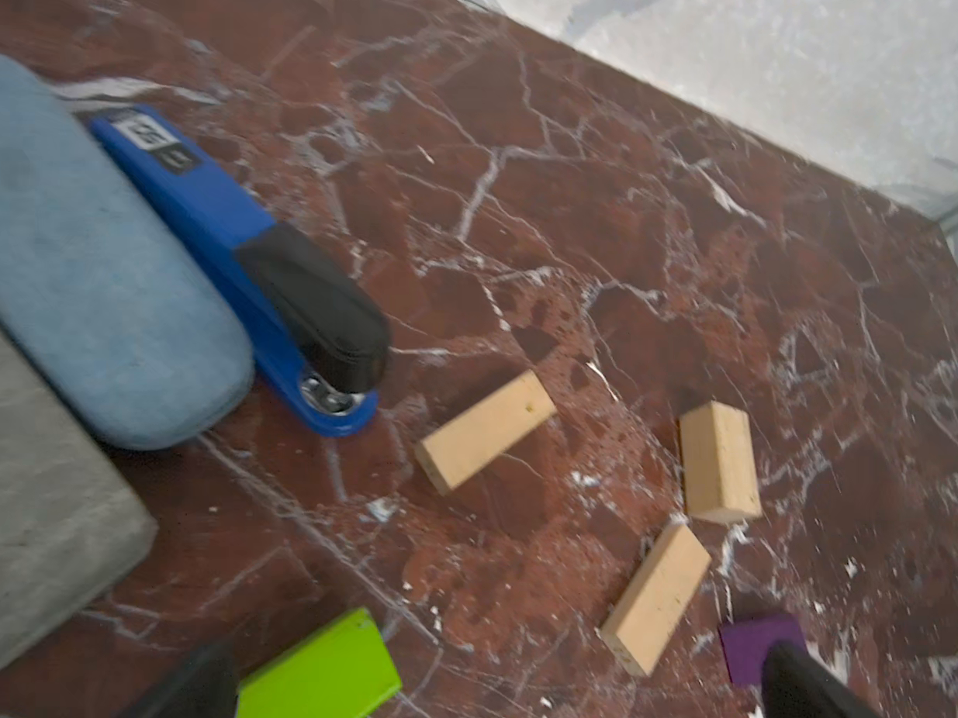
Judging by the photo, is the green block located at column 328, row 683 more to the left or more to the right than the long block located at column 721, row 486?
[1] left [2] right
1

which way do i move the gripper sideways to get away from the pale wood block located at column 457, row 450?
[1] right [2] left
1

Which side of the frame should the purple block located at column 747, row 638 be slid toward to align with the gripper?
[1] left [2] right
1

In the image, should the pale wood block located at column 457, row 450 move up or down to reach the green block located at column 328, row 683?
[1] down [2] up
1

